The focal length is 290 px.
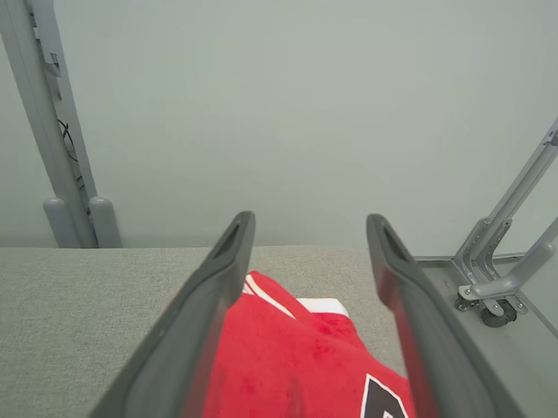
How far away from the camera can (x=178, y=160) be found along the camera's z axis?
0.57 metres

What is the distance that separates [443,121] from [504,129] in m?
0.17

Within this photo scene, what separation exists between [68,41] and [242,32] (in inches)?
10.05

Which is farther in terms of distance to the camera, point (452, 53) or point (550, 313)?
point (550, 313)

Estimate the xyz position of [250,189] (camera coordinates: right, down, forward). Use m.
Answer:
(-0.061, -0.043, 0.625)

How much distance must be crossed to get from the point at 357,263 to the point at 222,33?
0.41 metres

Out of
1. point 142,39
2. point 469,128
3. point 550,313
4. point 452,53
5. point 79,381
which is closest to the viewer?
point 79,381

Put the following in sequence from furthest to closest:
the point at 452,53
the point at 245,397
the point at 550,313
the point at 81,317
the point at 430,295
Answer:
the point at 550,313 > the point at 452,53 > the point at 81,317 > the point at 245,397 > the point at 430,295

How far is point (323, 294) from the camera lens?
0.33 metres

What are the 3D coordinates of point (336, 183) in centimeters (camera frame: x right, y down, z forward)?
(13.2, -6.0, 63.9)

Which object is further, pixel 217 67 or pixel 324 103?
pixel 324 103

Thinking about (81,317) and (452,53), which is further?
(452,53)

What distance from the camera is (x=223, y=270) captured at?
81 mm

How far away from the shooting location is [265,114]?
53.2 centimetres

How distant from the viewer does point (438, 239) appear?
2.584ft

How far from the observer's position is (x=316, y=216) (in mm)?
689

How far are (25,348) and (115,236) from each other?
1.425ft

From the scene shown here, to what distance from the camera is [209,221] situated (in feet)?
2.17

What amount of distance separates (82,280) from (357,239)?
600mm

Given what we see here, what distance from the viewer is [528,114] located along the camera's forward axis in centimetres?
58.3

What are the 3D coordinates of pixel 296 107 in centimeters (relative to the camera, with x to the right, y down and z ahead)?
(3.2, -19.1, 53.0)

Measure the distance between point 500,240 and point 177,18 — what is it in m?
0.93

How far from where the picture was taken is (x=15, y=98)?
0.47 meters
